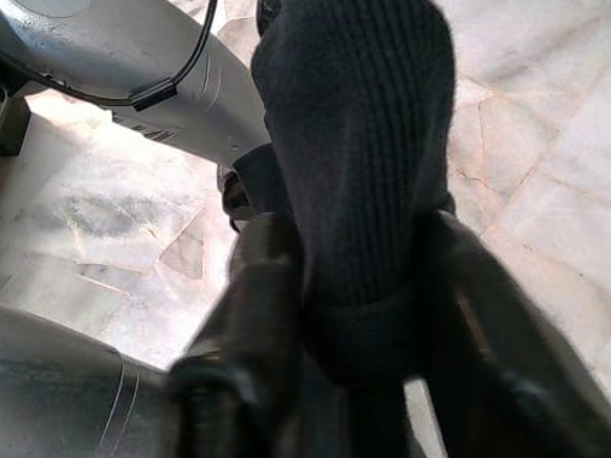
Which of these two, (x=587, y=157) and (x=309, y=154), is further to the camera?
(x=587, y=157)

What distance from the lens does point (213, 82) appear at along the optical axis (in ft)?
1.120

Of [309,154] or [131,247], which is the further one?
[131,247]

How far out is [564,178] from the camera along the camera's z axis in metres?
0.873

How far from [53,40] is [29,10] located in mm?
19

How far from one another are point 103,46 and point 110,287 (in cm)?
71.6

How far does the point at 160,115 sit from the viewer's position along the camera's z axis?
13.27 inches

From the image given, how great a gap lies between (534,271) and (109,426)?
74.3 centimetres

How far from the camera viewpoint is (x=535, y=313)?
6.6 cm

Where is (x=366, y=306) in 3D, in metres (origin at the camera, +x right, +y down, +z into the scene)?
(0.010, 0.012, 0.077)

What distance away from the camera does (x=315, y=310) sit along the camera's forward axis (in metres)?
0.080

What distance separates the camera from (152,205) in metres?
0.970

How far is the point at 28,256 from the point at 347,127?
106.4 centimetres

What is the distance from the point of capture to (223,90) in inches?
13.79

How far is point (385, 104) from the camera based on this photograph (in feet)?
0.214

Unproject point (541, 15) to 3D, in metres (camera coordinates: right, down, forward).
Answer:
(0.506, -0.459, 1.020)

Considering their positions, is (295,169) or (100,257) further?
(100,257)

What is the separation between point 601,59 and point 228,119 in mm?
913

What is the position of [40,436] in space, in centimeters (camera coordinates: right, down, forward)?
(-14.2, 11.2, 26.0)

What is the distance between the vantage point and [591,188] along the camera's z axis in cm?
86.0

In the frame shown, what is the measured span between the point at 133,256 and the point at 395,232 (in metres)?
0.933
